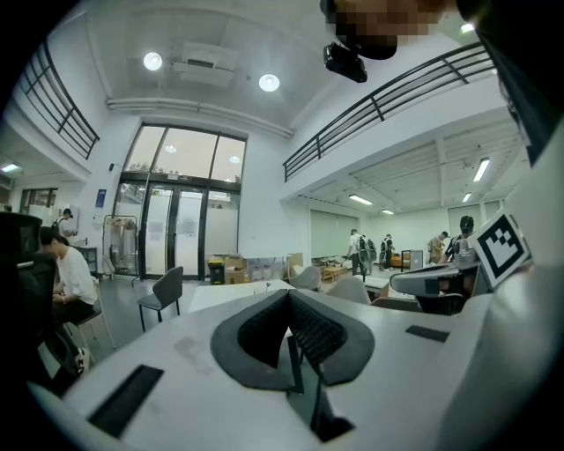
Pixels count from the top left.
In this image, the depth of the spot at pixel [273, 213] is roughly 12.5 ft.
Depth comparison of the spot at pixel [390, 175] and the spot at pixel [196, 202]: the farther is the spot at pixel [196, 202].
Depth comparison of the spot at pixel [371, 157] and the spot at pixel [306, 183]: the farther is the spot at pixel [306, 183].
The spot at pixel [389, 303] has a depth from the camera of 1.7 ft.
The estimated depth of the spot at pixel [333, 128] from the camera is 8.2 ft.
